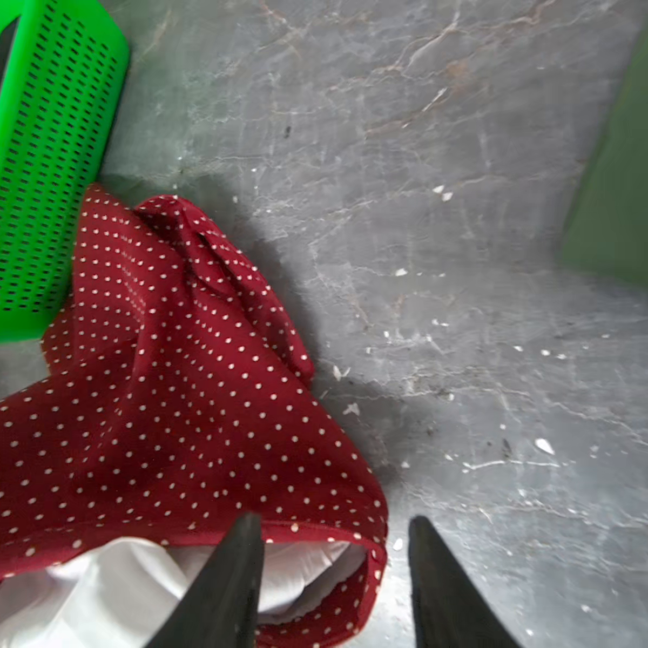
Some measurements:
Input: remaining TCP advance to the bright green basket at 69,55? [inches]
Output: 11.8 in
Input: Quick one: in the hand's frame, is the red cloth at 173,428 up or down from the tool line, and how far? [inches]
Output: Down: 2.9 in
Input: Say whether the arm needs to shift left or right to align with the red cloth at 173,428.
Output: Left
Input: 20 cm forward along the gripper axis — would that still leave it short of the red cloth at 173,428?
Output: No
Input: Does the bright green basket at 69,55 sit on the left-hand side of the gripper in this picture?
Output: Yes
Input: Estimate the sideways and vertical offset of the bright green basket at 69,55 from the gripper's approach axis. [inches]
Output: Left: 8.9 in, up: 5.5 in
